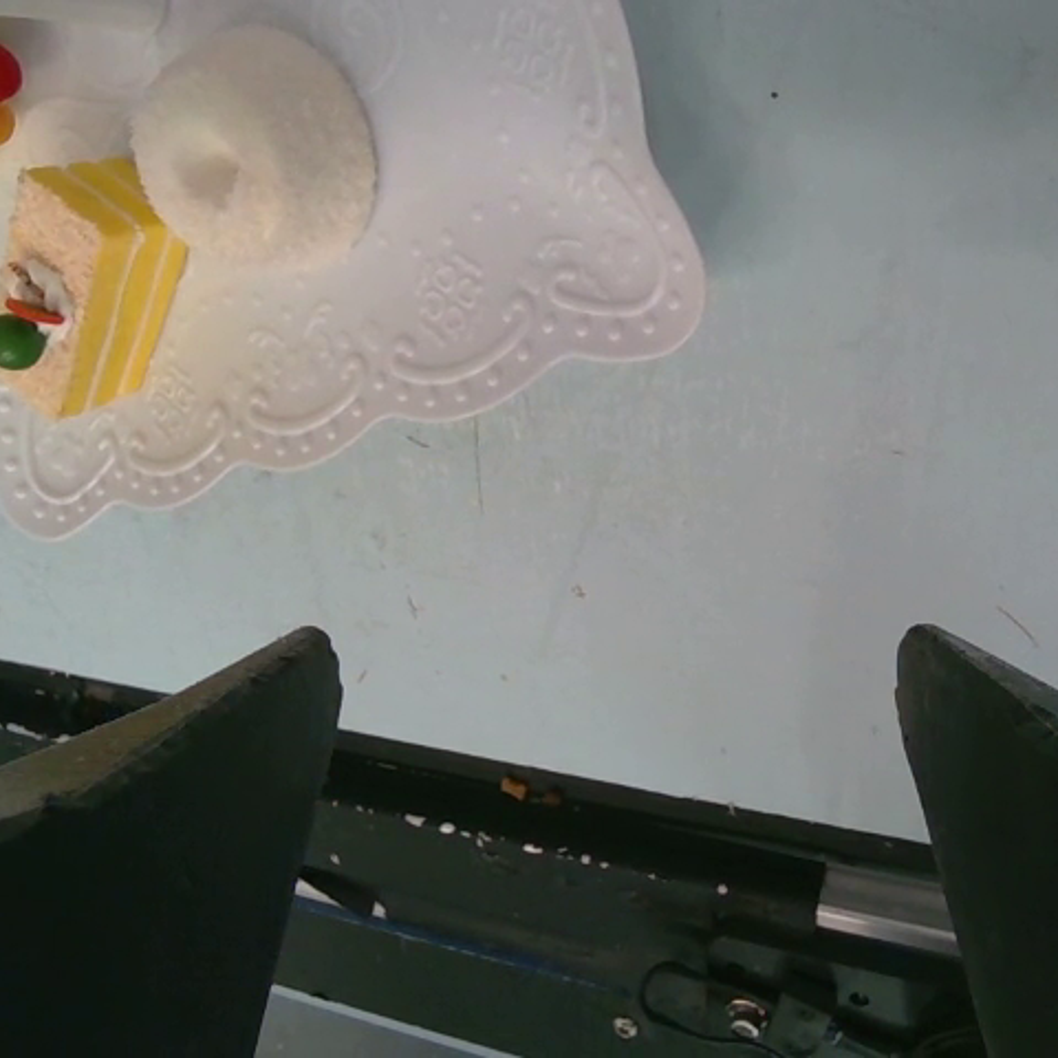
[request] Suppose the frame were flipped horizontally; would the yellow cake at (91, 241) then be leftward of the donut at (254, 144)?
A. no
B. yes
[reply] A. no
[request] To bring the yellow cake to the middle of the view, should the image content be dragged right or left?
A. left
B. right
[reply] B. right
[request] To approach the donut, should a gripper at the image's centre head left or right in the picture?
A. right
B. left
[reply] B. left
